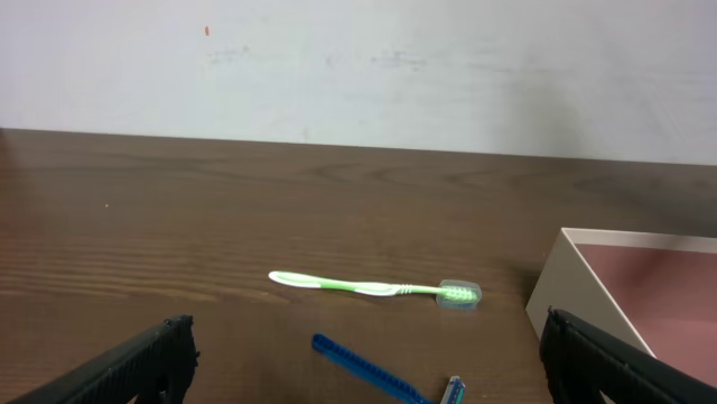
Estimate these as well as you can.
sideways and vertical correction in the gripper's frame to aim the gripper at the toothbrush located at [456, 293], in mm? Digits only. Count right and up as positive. 83, -137
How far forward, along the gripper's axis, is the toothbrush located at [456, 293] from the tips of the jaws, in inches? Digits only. 7.0
